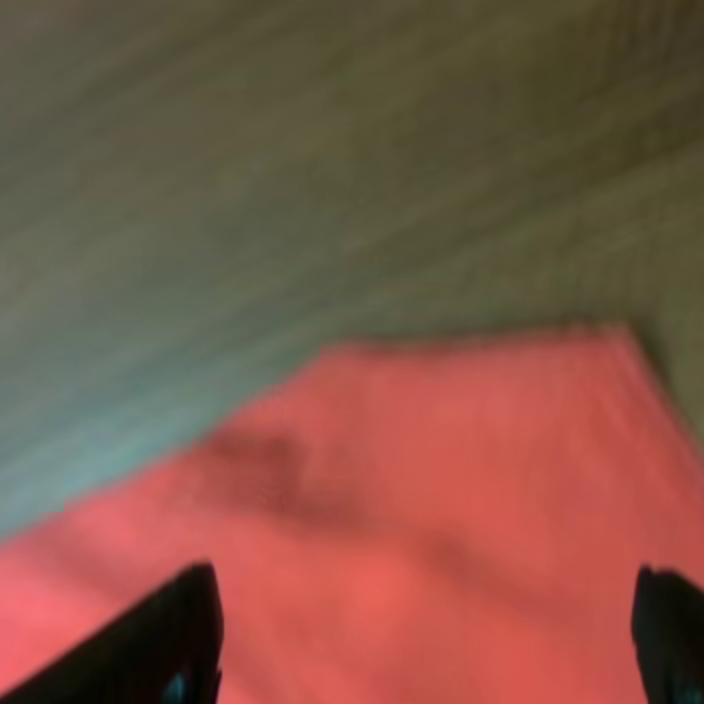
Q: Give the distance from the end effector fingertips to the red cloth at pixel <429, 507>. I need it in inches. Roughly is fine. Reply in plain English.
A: The fingertips are 5 in from the red cloth at pixel <429, 507>.
